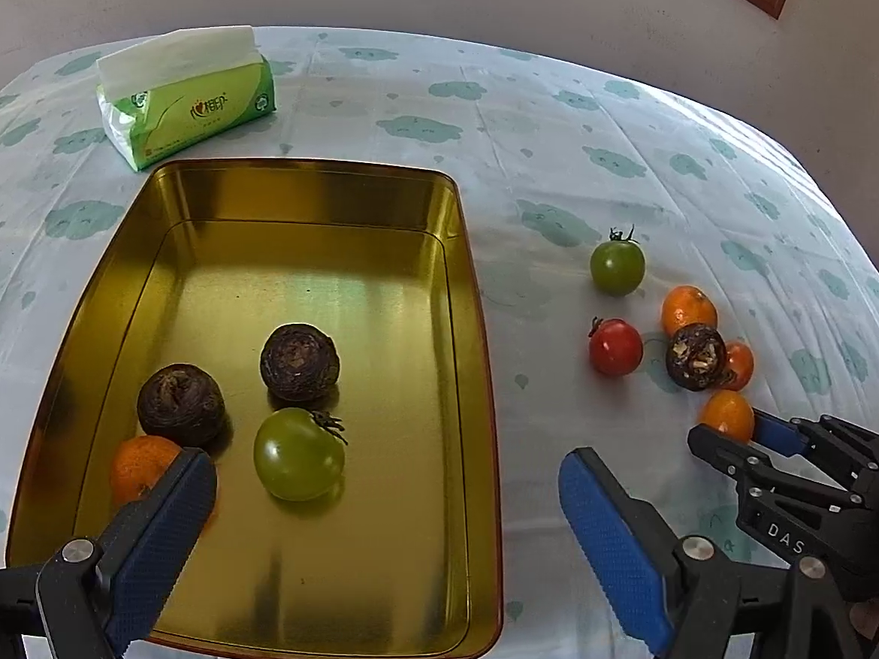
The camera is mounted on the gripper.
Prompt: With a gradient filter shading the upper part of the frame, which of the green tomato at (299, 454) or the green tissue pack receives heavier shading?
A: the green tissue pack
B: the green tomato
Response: A

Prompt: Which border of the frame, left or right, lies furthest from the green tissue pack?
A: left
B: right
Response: B

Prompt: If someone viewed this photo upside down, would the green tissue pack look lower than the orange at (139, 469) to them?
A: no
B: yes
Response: B

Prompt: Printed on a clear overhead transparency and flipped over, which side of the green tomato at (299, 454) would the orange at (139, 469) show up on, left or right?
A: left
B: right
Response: B

